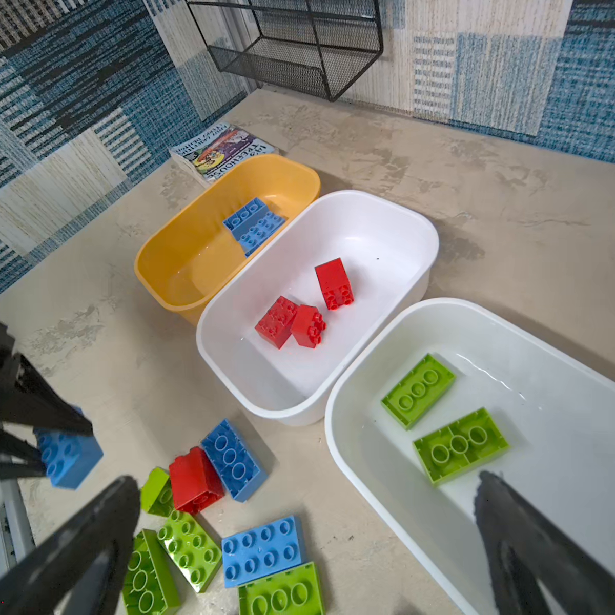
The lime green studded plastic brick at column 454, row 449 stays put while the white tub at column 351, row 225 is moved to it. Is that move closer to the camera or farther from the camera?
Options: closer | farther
closer
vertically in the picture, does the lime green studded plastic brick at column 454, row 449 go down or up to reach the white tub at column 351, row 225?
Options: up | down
up
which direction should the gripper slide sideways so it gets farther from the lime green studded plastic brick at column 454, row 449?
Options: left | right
left
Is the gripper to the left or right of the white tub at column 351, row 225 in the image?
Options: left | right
left
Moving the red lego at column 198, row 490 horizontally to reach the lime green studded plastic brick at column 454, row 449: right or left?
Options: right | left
right
